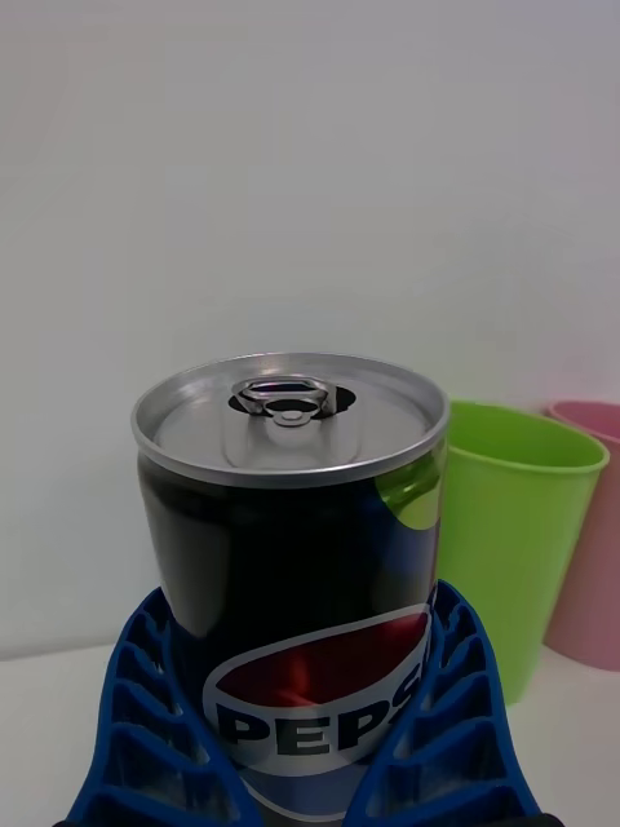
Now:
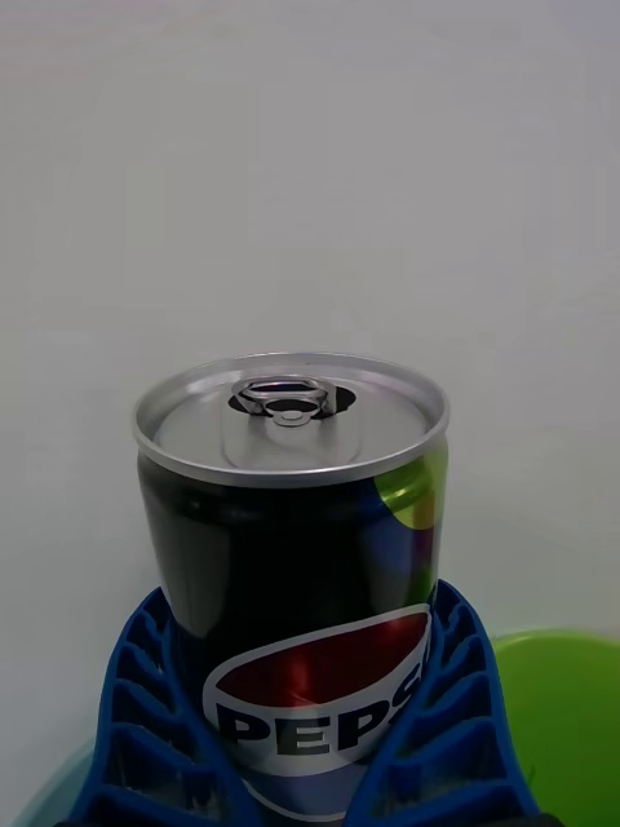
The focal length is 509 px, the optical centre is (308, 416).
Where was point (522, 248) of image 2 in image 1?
[424, 170]
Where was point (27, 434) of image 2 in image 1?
[198, 241]
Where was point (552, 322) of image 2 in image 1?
[441, 209]
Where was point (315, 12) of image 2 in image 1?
[331, 58]
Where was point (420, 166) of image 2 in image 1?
[376, 127]
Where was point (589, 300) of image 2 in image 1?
[458, 199]
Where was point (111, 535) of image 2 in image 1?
[229, 301]
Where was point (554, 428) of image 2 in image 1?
[446, 269]
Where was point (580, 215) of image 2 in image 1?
[451, 156]
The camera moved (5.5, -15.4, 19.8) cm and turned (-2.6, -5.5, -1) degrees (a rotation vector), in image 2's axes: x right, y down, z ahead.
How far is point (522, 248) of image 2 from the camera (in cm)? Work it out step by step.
Match in image 1: (424, 170)
Lens distortion: small
With the camera's turn undone = (424, 170) rotated by (2.6, 5.5, 1) degrees = (485, 136)
Disparity in y = 136 − 248 = -112 px
Pixels from centre = 136 − 416 = -280 px
Depth = (focal length × move down − pixels from centre × move ahead) ÷ disparity = (509 × (-15.4) − (-280) × 19.8) ÷ (-112) = (-7838.6 − (-5544)) ÷ (-112) = -2294.6 ÷ (-112) = 20.5 cm
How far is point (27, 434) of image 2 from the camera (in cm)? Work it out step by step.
Match in image 1: (198, 241)
Lens distortion: small
With the camera's turn undone = (198, 241) rotated by (2.6, 5.5, 1) degrees = (250, 216)
Disparity in x = 250 − 27 = 223 px
Pixels from centre = 250 − 308 = -58 px
Depth = (focal length × move right − pixels from centre × move ahead) ÷ disparity = (509 × 5.5 − (-58) × 19.8) ÷ 223 = (2799.5 − (-1148.4)) ÷ 223 = 3947.9 ÷ 223 = 17.7 cm
